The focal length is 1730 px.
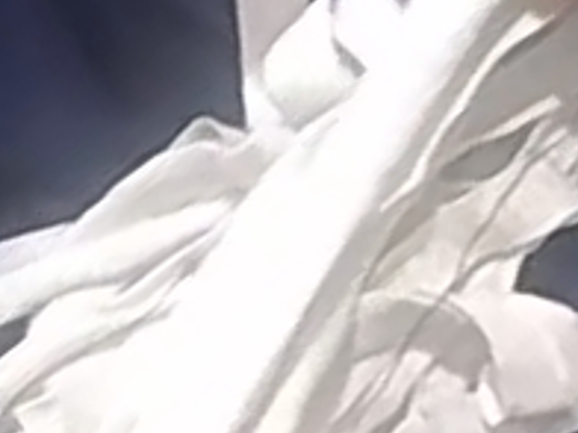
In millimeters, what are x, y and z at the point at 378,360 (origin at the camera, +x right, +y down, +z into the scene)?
(23, 37, 444)

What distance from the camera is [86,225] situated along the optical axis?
0.479 m

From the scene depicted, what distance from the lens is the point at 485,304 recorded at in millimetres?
439

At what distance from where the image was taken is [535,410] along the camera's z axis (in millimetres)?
428

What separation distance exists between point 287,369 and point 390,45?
8.8 cm

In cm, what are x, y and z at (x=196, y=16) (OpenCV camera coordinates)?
(-2.6, -5.6, 48.6)

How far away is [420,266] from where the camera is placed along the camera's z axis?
0.447 meters

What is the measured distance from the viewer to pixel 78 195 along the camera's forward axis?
0.486 meters

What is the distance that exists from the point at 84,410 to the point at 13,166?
8.8 centimetres

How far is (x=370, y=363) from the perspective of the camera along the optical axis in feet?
1.458

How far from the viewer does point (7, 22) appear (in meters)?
0.483

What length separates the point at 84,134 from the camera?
0.486 m

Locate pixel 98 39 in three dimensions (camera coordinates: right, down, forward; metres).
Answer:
(-0.053, -0.049, 0.486)

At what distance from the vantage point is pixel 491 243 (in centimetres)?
44.4
